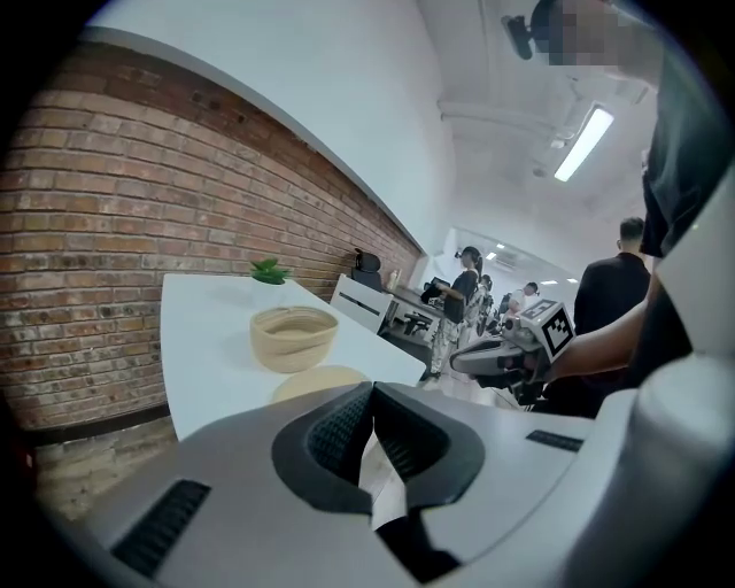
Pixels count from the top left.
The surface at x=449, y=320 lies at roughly 67.9 in from the camera.
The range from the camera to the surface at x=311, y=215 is 35.7 in.
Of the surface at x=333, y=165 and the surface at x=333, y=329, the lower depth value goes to the surface at x=333, y=329.
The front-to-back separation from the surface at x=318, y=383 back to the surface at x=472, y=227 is 91.3 in.
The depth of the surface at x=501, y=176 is 81.6 in.
